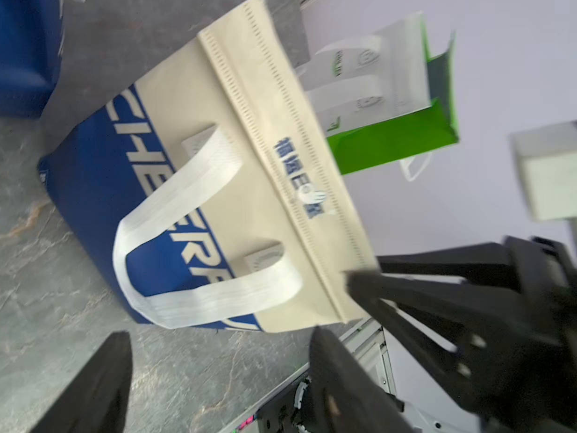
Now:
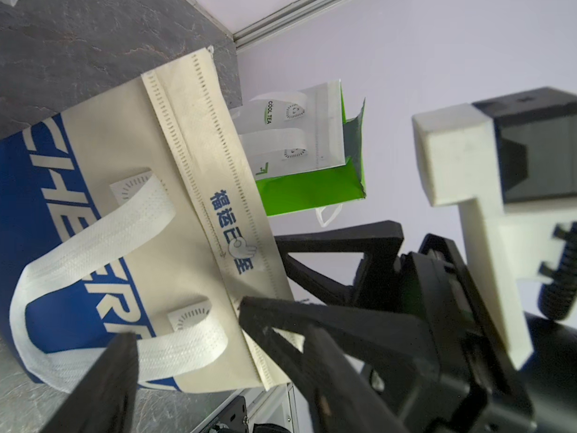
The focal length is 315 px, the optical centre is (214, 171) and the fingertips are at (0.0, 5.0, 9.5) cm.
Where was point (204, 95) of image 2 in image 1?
[259, 43]
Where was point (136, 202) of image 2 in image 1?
[205, 154]
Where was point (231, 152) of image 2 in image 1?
[291, 97]
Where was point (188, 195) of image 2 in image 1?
[252, 145]
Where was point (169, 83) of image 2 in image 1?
[224, 36]
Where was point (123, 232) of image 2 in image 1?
[196, 184]
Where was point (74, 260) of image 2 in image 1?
[158, 213]
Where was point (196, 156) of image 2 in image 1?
[257, 106]
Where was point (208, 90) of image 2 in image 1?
[263, 38]
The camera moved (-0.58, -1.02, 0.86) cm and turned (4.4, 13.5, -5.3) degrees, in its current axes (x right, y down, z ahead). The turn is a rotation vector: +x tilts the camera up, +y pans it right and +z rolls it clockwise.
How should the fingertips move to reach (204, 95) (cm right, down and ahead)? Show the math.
Match in image 1: (259, 43)
Lens distortion: small, but non-square pixels can throw off triangulation
Depth ≈ 14.6 cm
Right of the camera ≈ -0.5 cm
Down from the camera ≈ -3.3 cm
Offset = (right, down, depth) - fingertips = (-0.5, -3.3, 14.6) - (0.0, 5.0, 9.5) = (-0.5, -8.3, 5.1) cm
Would the fingertips close on that exact spot? no
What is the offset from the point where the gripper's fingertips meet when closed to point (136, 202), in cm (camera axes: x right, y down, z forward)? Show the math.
Match in image 1: (205, 154)
Lens distortion: small, but non-square pixels can throw off triangulation
Depth ≈ 14.9 cm
Right of the camera = (x - centre x) × depth / focal length = (136 - 214) × 14.9 / 315 = -3.7 cm
Down from the camera = (y - centre y) × depth / focal length = (202 - 171) × 14.9 / 315 = 1.5 cm
Offset = (right, down, depth) - fingertips = (-3.7, 1.5, 14.9) - (0.0, 5.0, 9.5) = (-3.7, -3.5, 5.4) cm
Would the fingertips close on that exact spot? no
